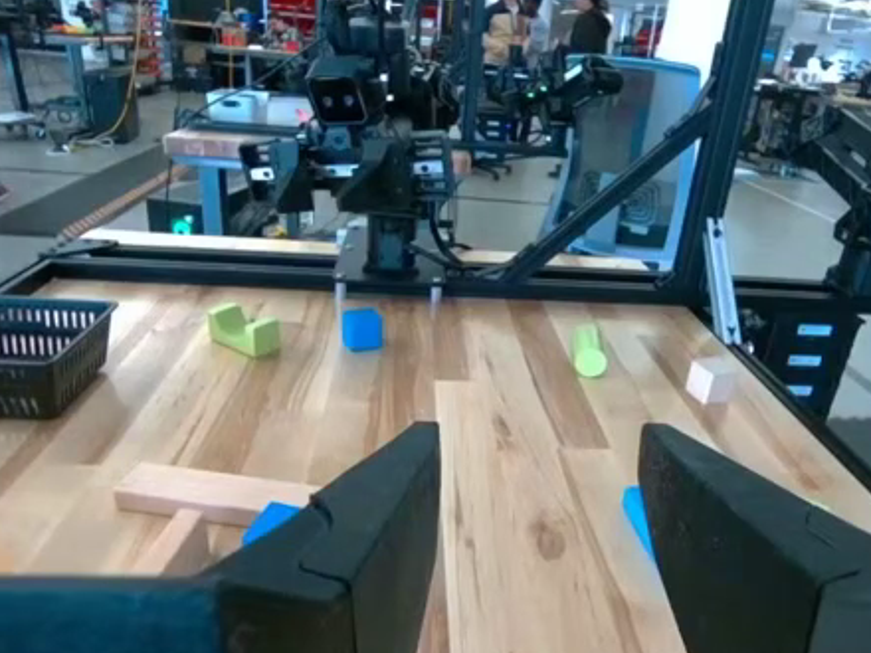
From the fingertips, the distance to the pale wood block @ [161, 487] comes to 35.7 cm.
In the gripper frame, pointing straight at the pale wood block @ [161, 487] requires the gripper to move down.
